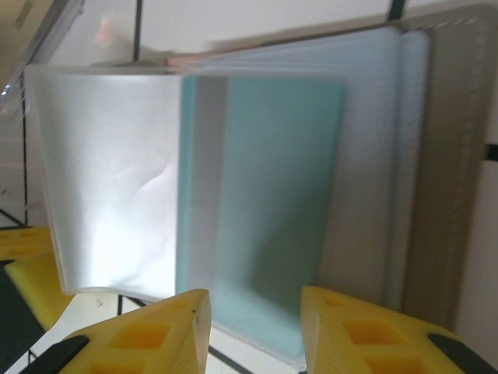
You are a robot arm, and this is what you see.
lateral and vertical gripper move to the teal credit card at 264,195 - 3 millimeters to the right, 28 millimeters up.
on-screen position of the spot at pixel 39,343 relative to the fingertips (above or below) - Below.
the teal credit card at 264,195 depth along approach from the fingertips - 18 millimeters.
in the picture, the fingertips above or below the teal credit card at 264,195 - Below.
